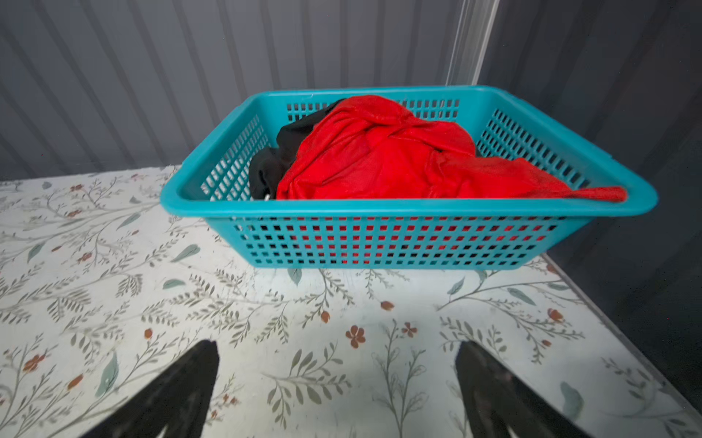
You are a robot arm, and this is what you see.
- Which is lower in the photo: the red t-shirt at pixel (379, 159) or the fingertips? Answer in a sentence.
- The fingertips are lower in the photo.
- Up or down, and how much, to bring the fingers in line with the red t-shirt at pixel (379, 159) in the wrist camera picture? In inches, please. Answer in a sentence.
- The end-effector-frame vertical offset from the gripper line to the red t-shirt comes out to 0.4 inches up.
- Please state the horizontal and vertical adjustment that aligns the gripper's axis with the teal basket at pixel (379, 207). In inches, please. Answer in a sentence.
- You point straight at the teal basket after moving 1.1 inches right and 0.7 inches up.
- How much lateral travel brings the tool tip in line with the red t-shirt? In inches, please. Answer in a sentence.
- Compared with the fingertips, the red t-shirt sits off to the side by 2.0 inches right.
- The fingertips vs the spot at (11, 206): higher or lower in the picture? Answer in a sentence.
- The fingertips are lower in the picture.
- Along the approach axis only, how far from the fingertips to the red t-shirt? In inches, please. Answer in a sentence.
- The approach-axis offset between the TCP and the red t-shirt is 8.7 inches.
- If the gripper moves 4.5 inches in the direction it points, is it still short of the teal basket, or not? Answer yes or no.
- no
